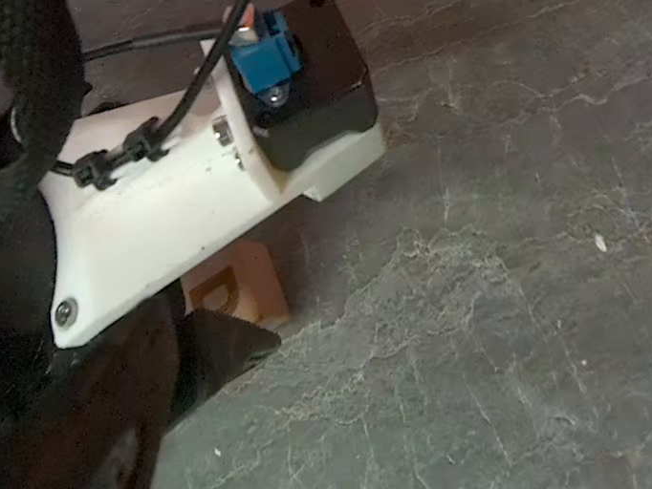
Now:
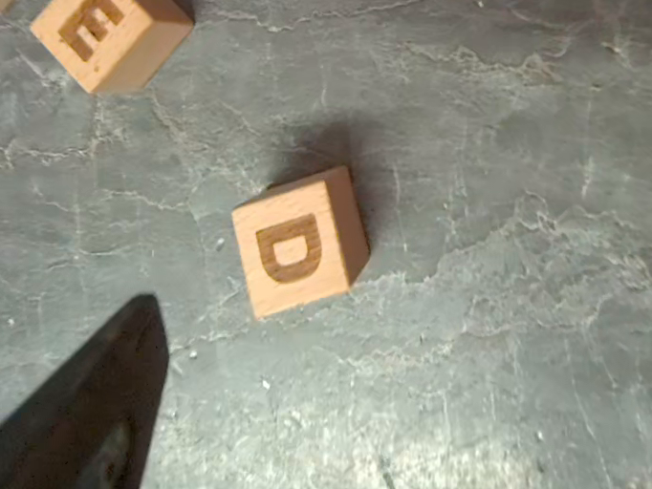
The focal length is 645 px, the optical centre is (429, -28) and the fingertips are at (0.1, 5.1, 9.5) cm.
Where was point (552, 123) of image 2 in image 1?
[414, 170]
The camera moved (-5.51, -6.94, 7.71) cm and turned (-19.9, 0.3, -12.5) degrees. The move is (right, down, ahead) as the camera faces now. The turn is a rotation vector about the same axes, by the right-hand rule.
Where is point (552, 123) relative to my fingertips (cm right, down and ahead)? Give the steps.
Same point in image 1: (414, 170)
Lens distortion: small
Without the rotation = (414, 170) rotated by (19.9, -0.3, 12.5) degrees = (394, -66)
Parallax in y = -66 - 123 = -189 px
Pixels from centre = -66 - (-28) = -38 px
Depth = (focal length * move down - pixels from centre * move ahead) / parallax = (645 * (-6.94) - (-38) * 7.71) / (-189) = (-4476.3 - (-292.98)) / (-189) = -4183.32 / (-189) = 22.1 cm
Right of the camera ~ 4.2 cm
Down from the camera ~ 4.8 cm
Offset = (right, down, depth) - fingertips = (4.2, 4.8, 22.1) - (0.1, 5.1, 9.5) = (4.1, -0.3, 12.6) cm
Is that point where the fingertips would close? no
